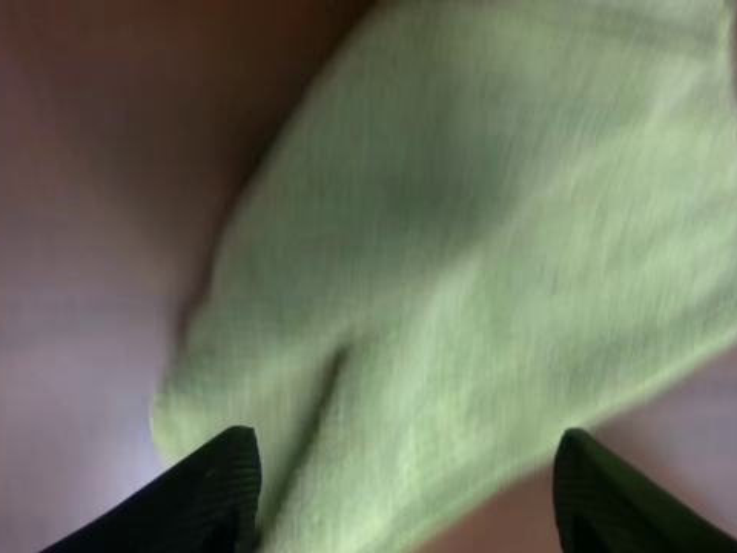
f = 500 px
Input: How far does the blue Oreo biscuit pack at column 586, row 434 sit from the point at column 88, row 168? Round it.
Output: I'd need a view that shows the blue Oreo biscuit pack, and this one doesn't.
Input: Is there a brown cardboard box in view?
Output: no
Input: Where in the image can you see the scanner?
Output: I'd need a view that shows the scanner, and this one doesn't.
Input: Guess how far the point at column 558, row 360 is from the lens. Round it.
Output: I'd say 0.22 meters.
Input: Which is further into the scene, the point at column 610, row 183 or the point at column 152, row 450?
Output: The point at column 610, row 183 is the more distant one.
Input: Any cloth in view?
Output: yes
